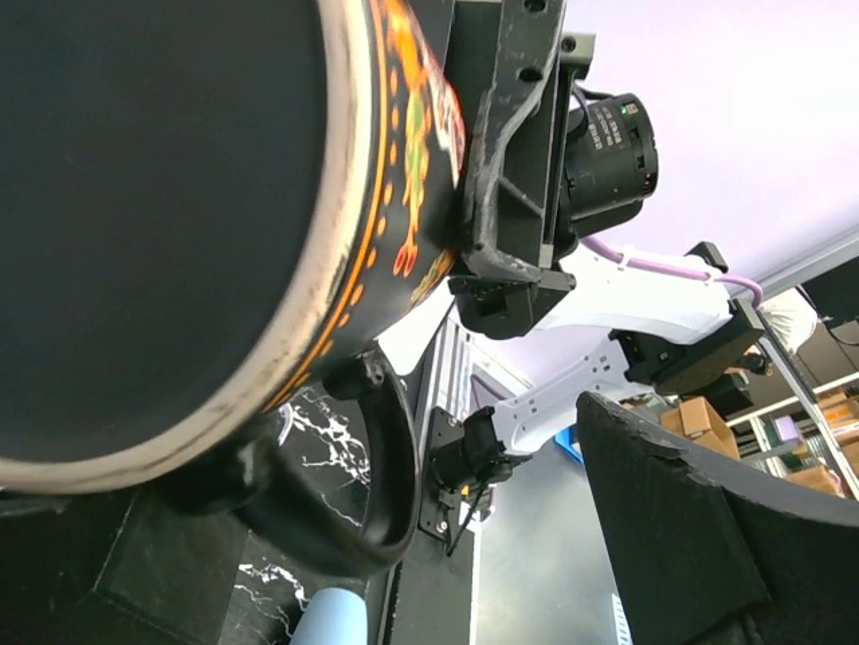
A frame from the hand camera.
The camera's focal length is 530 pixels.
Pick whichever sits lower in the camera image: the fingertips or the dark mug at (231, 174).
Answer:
the fingertips
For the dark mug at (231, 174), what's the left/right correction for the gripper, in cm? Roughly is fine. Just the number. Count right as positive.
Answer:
-2
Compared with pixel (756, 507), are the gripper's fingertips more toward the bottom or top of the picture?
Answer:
top
